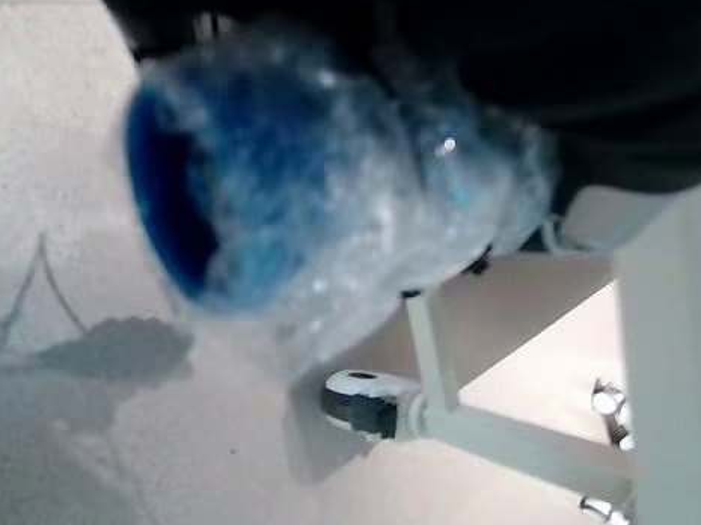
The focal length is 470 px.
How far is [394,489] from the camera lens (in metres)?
0.75

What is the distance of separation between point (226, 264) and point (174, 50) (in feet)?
0.14

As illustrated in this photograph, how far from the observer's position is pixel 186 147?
0.10m

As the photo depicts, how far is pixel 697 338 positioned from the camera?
22.8 cm

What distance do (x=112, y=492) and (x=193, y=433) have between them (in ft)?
0.34

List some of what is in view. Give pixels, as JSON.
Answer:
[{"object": "caster", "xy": [361, 402]}]

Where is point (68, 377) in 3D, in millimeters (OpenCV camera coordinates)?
(-290, 118, 463)

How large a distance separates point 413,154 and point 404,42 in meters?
0.02

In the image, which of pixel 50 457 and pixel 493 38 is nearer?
pixel 493 38

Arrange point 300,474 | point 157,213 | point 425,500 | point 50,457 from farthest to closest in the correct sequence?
1. point 425,500
2. point 300,474
3. point 50,457
4. point 157,213

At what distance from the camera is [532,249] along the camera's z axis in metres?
0.13

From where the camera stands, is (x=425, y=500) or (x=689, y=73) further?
(x=425, y=500)

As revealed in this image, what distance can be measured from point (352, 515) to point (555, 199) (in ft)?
2.34

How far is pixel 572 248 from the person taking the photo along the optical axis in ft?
0.38

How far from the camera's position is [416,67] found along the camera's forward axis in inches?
3.91

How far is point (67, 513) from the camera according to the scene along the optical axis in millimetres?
449

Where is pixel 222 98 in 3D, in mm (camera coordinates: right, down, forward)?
(-27, -34, 103)

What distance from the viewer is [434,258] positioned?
0.10 m
